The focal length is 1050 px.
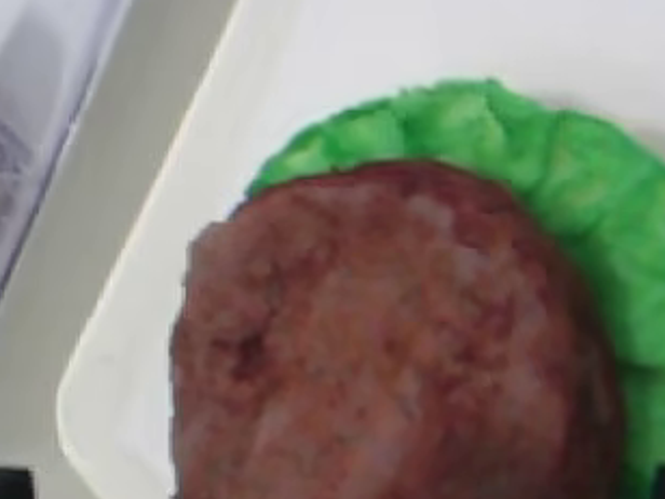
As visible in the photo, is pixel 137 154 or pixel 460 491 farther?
pixel 137 154

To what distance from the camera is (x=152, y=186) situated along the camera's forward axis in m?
0.27

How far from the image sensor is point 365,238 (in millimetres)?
161

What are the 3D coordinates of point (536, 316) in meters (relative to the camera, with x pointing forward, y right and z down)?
(0.154, 0.030, 0.010)

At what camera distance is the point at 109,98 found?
0.25 meters

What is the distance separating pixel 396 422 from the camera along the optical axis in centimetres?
15.4

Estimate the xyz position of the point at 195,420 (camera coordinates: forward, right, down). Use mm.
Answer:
(174, -23, 28)

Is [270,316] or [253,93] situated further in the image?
[253,93]

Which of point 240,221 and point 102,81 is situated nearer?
point 240,221

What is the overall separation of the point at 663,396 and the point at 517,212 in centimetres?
3.8

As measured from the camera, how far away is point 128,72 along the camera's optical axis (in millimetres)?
248

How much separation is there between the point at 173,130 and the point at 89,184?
0.080 ft

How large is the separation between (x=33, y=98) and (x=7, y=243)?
0.135ft

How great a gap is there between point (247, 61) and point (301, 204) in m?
0.09

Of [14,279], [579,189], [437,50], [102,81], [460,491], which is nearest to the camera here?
[460,491]

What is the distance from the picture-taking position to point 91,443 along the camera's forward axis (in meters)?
0.29

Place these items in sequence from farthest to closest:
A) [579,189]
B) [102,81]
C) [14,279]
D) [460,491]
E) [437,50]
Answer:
1. [14,279]
2. [102,81]
3. [437,50]
4. [579,189]
5. [460,491]

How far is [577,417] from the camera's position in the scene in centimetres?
15.5

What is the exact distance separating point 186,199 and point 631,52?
0.382 ft

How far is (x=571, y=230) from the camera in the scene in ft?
0.58

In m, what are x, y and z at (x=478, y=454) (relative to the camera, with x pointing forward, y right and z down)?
(0.153, 0.021, 0.030)

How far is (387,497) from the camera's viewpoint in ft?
0.51

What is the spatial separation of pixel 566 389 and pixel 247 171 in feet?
0.39
